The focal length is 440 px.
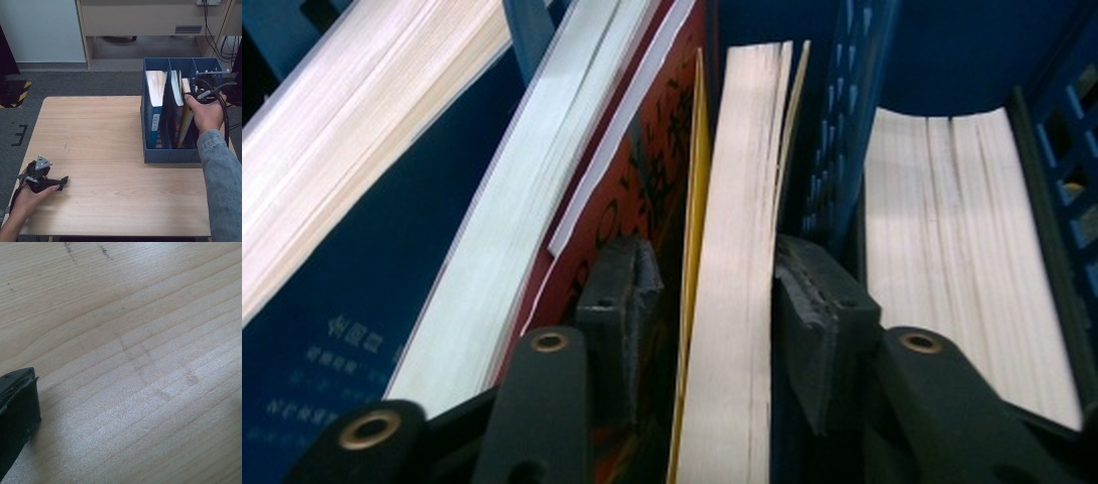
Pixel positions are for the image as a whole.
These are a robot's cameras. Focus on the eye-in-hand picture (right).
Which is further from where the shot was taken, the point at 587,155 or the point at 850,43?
the point at 850,43

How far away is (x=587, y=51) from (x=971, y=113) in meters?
0.174

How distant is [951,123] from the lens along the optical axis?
12.9cm

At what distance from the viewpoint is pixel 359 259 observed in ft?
0.337

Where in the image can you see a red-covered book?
[647, 142]

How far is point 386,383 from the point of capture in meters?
0.119

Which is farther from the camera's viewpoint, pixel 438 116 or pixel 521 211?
pixel 438 116

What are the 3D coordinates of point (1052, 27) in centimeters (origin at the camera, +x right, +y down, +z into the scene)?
(13.8, -7.7, 15.7)

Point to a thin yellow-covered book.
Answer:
(742, 202)

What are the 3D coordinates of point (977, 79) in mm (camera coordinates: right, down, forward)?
(127, -67, 178)

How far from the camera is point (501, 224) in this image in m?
0.085

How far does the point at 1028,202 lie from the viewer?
0.359 feet

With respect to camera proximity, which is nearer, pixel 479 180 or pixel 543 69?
pixel 543 69

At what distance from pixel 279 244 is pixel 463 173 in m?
0.046

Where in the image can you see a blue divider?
(848, 122)

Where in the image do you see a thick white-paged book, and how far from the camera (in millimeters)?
(949,221), 111 millimeters

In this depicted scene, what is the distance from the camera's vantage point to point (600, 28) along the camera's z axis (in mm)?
116

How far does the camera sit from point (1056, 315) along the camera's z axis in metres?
0.094

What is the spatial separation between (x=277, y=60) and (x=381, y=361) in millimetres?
94

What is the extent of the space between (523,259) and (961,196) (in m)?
0.110

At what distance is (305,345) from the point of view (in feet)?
0.314
